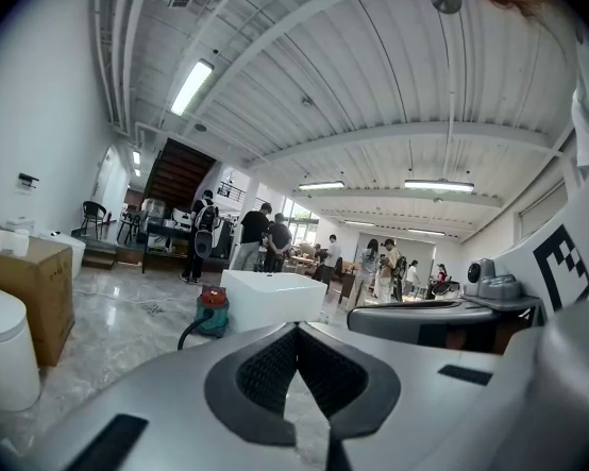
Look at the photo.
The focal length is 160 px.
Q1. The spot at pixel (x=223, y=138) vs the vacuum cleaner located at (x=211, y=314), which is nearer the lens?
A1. vacuum cleaner located at (x=211, y=314)

